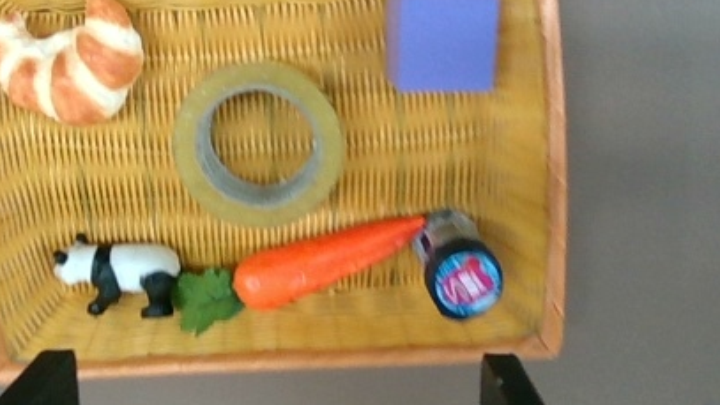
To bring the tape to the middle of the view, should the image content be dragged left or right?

right

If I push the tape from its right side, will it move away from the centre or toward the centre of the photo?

away from the centre

